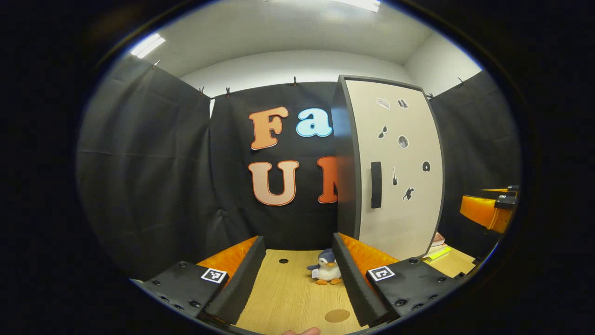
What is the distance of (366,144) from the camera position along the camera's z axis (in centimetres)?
41.3

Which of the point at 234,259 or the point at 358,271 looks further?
the point at 234,259

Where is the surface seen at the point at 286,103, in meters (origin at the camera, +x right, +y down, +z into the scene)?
(-0.100, -0.546, 0.980)

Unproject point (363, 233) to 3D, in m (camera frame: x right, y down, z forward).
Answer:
(0.198, 0.226, 0.406)

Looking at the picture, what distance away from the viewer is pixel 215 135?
0.99m

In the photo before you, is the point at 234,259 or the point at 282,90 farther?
the point at 282,90

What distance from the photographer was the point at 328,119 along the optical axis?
95.2cm

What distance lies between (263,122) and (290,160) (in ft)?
1.20

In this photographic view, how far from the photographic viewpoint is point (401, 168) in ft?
1.27

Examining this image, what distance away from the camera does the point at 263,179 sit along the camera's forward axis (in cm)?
97.0

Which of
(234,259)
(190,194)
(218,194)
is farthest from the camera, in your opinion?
(218,194)

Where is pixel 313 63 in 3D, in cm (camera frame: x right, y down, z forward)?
(10.9, -104.8, 98.3)

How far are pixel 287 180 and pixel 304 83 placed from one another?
0.84 meters

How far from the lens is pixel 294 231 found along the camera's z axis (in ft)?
3.15

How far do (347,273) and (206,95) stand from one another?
4.694ft

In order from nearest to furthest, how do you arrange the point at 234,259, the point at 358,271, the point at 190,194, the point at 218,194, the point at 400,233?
the point at 358,271 → the point at 234,259 → the point at 400,233 → the point at 190,194 → the point at 218,194

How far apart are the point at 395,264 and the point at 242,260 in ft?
0.38

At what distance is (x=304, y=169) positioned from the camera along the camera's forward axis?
0.95 metres

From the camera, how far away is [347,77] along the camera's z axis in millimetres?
436

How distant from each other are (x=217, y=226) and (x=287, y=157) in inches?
29.75

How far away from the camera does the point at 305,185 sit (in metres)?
0.95

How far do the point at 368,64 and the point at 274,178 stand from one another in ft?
4.75

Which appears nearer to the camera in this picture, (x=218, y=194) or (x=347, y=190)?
(x=347, y=190)
